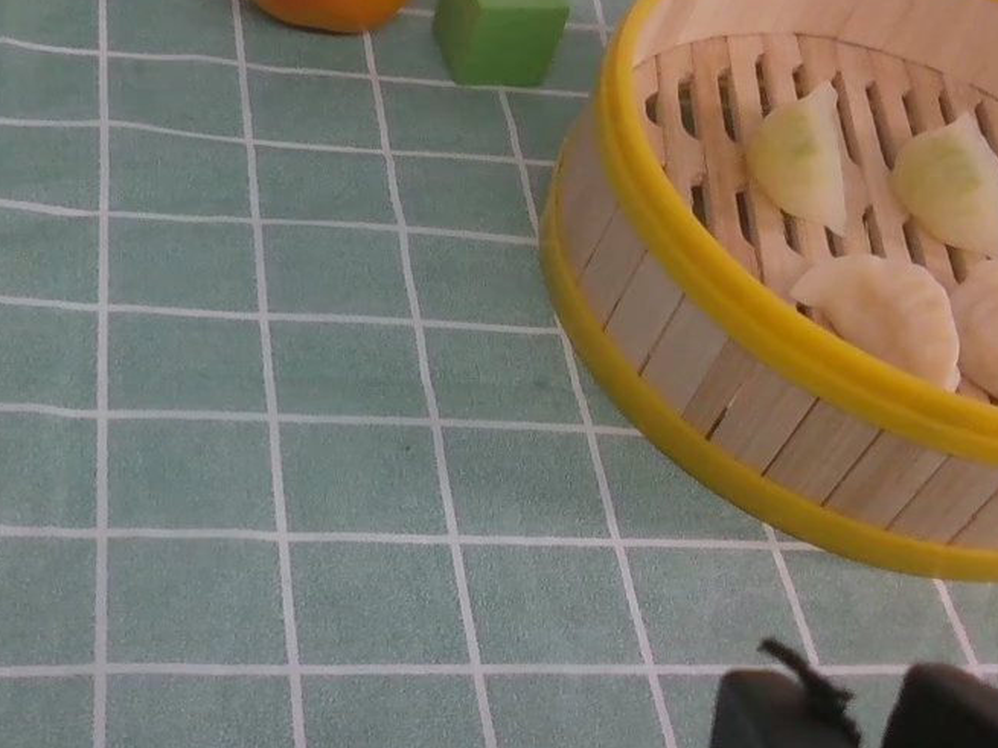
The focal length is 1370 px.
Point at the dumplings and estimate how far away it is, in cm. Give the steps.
Location: (878, 310)
Edges: (810, 269), (959, 343)
Size in pixels = √((959 − 810)² + (343 − 269)²) = 166 px
True size ≈ 4.6 cm
Distance = focal length × true size ÷ size in pixels = 1370 × 4.6 ÷ 166 = 38.0 cm
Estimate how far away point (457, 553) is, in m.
0.381
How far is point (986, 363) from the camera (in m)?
0.405
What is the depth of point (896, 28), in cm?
49.1
